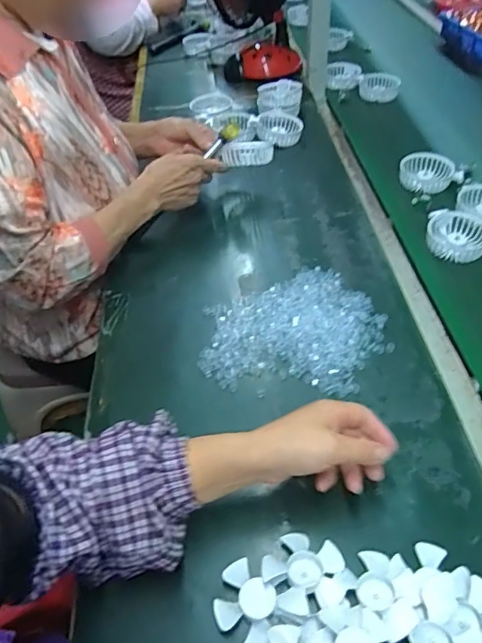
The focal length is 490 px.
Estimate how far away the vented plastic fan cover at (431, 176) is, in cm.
85.9
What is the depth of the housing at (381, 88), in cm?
111.5
